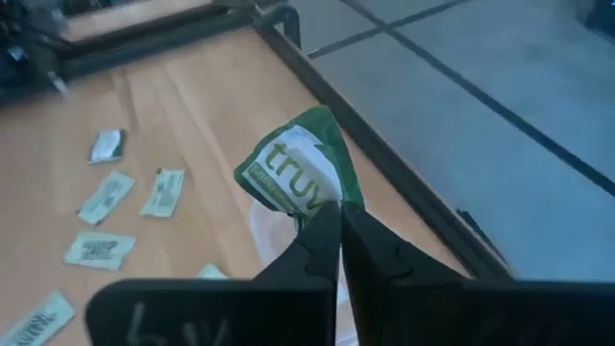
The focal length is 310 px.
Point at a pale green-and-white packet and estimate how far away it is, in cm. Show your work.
Pixel: (160, 205)
Endpoints: (154, 216), (174, 170)
Apparent size = √((174 − 154)² + (216 − 170)²) = 50 px
Actual size ≈ 5.8 cm
Depth = focal length × actual size ÷ apparent size = 310 × 5.8 ÷ 50 = 36.0 cm
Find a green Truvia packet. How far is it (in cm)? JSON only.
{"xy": [295, 173], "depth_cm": 10.0}
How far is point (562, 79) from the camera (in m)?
1.867
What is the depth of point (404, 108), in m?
1.741
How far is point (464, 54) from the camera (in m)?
2.048
